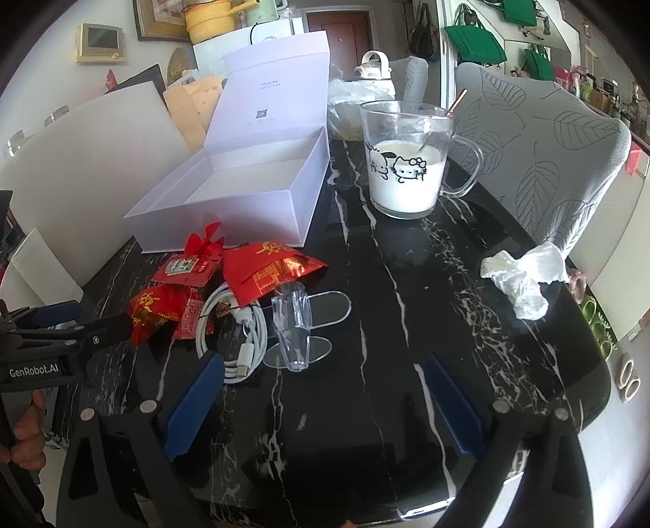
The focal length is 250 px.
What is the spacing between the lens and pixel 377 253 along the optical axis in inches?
8.40

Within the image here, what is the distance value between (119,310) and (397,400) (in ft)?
0.918

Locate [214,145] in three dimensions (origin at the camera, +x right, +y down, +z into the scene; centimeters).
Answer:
(-19.4, -24.0, 36.6)

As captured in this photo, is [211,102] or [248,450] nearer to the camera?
[248,450]

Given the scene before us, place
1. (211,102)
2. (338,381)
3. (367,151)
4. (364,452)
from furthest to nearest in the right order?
(211,102), (367,151), (338,381), (364,452)

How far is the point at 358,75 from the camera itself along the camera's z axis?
1.473ft

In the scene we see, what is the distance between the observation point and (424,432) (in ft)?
0.374

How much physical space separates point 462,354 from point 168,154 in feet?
1.657

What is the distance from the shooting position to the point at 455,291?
0.176 metres

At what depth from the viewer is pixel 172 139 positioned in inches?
13.71

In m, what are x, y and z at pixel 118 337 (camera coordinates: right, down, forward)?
(-0.131, 0.036, 0.117)

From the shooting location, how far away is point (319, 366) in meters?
0.152

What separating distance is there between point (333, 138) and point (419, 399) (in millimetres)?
469

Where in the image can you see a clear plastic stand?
(300, 325)

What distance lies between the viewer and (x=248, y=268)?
174 mm

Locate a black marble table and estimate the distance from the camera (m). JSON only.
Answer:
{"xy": [406, 293], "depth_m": 0.181}

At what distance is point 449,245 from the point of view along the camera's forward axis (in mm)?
210

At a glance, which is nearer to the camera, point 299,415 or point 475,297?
point 299,415

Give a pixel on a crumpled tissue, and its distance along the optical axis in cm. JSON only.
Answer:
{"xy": [524, 280], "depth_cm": 14.5}

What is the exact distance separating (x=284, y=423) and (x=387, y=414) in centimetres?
6.0
